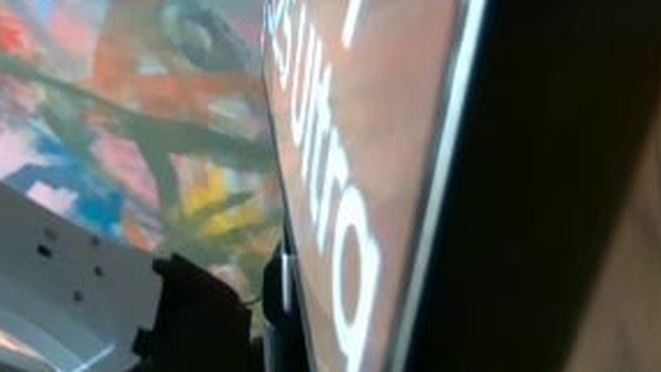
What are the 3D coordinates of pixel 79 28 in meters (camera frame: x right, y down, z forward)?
(-0.336, -0.211, 0.977)

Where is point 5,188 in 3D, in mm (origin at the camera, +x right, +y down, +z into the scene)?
(-147, 1, 329)

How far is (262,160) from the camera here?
1.163 meters

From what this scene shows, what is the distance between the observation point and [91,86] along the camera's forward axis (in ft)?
3.502

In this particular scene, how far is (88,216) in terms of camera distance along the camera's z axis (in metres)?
1.335

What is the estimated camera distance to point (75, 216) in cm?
134.1

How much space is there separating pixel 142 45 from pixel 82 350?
71.0 cm

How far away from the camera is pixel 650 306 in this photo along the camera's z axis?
0.941 ft

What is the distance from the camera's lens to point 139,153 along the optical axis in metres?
1.180

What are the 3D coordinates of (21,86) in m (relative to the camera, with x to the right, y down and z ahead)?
(-0.460, -0.148, 1.081)

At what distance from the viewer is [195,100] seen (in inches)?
42.18

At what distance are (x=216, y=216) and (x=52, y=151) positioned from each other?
295 mm

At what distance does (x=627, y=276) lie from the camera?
0.303 m

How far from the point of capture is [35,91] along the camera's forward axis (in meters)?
1.087

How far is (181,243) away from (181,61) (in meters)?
0.457
